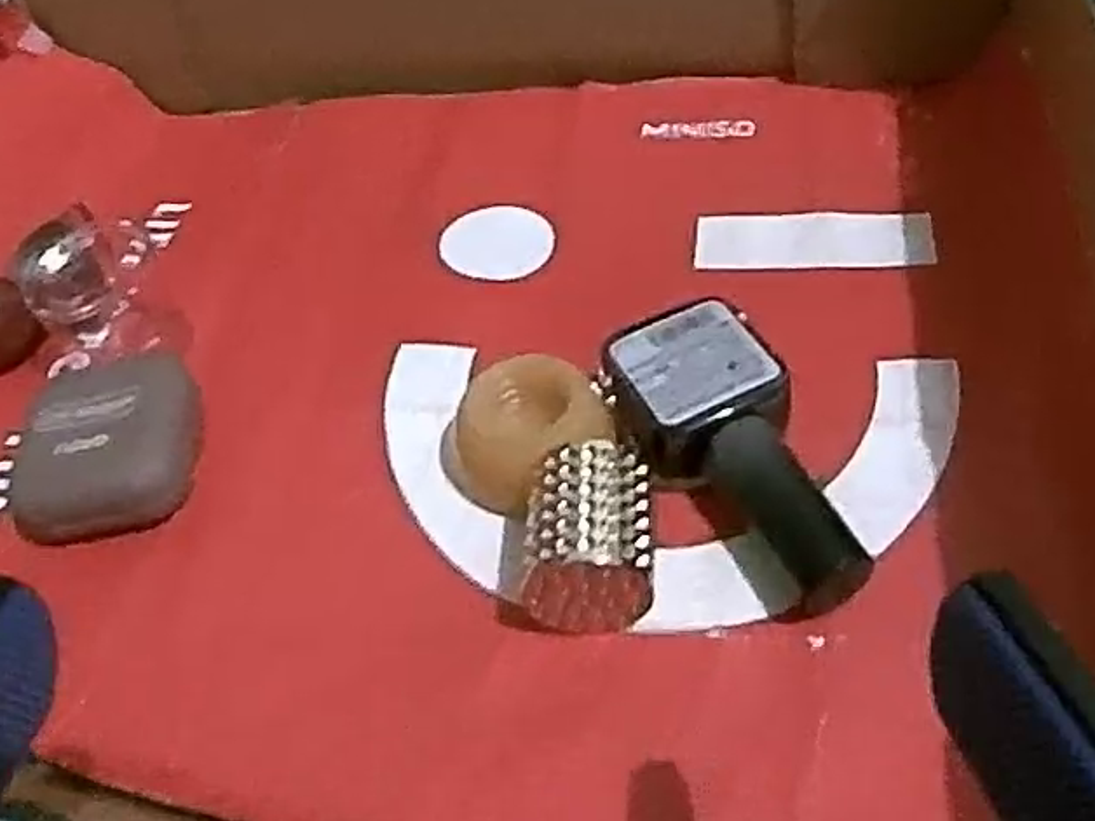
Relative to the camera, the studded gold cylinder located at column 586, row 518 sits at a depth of 19.6 centimetres.
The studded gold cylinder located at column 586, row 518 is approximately 2.4 centimetres in width.
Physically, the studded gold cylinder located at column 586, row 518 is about 3.7 centimetres in length.
